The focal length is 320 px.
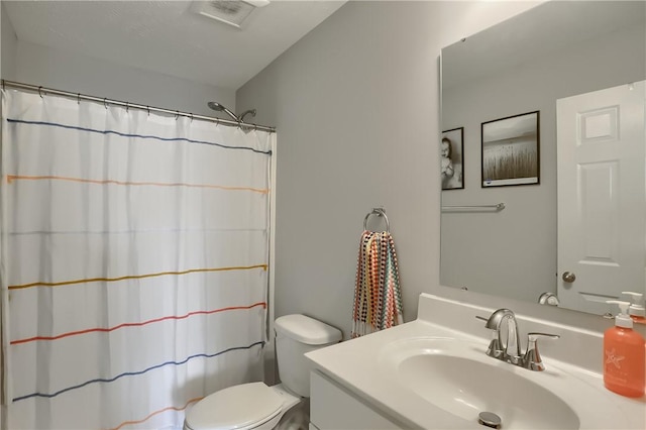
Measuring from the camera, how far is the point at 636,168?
30.6 inches

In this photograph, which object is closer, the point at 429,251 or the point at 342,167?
the point at 429,251

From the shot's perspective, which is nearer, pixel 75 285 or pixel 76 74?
pixel 75 285

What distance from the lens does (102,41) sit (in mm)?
1973

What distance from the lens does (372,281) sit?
4.24 feet

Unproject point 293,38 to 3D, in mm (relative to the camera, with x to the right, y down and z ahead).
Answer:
(-176, -1042, 1921)

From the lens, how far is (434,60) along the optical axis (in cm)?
121

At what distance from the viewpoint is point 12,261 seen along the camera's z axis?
1433mm

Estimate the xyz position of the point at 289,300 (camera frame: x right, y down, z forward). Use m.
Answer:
(-0.21, 0.54, 2.04)

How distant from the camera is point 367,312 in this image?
4.34ft

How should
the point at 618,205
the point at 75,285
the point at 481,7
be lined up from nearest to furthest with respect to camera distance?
the point at 618,205, the point at 481,7, the point at 75,285

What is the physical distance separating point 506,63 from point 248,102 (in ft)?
6.37

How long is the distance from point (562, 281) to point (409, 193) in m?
0.57

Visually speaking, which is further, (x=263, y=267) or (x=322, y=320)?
(x=263, y=267)

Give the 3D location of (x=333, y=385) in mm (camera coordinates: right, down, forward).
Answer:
(28, 444, 848)

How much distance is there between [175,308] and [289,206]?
0.87 metres

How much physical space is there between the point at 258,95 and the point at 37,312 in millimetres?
1805

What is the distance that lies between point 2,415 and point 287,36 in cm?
231

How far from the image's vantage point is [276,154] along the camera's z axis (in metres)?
2.16

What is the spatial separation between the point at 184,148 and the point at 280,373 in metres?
1.33

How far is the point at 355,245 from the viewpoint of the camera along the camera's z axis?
5.05 ft

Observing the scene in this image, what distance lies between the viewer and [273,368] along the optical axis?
2.20 meters

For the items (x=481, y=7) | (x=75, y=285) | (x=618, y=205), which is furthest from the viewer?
(x=75, y=285)
